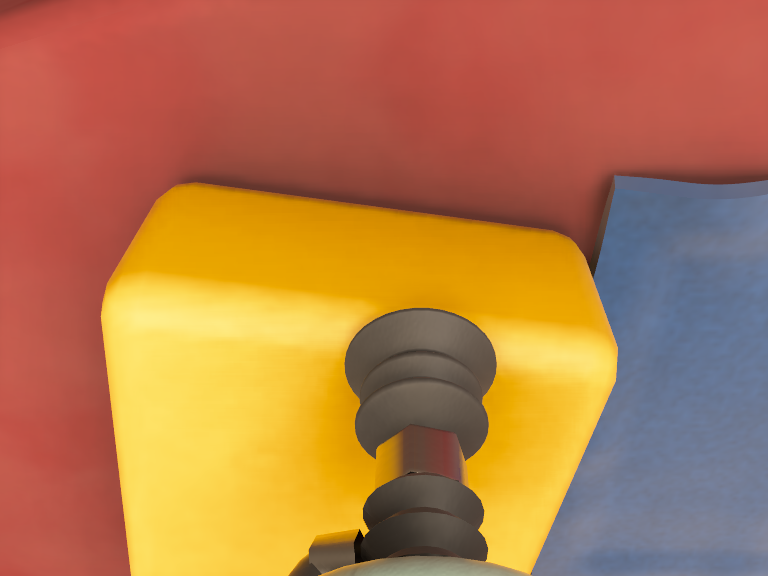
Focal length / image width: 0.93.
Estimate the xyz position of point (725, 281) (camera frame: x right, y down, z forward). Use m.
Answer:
(0.074, -0.001, 0.156)

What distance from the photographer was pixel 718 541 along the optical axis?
0.687 feet

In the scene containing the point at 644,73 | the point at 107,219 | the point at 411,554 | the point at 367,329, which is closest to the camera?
the point at 411,554

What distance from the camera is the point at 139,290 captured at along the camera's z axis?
116 millimetres

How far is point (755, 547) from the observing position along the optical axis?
0.210 metres

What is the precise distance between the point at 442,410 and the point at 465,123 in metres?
0.063

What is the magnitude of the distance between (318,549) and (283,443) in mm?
41

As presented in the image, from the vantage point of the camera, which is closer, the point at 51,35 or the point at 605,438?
the point at 51,35

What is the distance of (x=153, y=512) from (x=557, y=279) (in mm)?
91

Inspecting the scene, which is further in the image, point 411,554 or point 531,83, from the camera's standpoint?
point 531,83

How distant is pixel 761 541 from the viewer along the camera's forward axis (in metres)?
0.208

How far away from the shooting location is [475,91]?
0.138 meters

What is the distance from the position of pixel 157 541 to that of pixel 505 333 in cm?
8.5

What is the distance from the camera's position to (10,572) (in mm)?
236

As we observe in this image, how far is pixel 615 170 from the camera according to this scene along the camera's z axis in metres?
0.146

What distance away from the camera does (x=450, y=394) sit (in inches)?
4.04

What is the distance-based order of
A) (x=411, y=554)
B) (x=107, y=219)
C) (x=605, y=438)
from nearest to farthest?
(x=411, y=554)
(x=107, y=219)
(x=605, y=438)

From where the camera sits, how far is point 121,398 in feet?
0.414

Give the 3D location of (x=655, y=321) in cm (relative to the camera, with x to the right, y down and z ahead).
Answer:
(6.1, 0.8, 16.3)

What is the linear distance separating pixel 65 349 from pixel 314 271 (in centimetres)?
8.8

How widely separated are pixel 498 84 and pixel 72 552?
0.194 meters

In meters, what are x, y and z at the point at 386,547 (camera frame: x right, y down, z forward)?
(0.000, 0.031, 0.087)
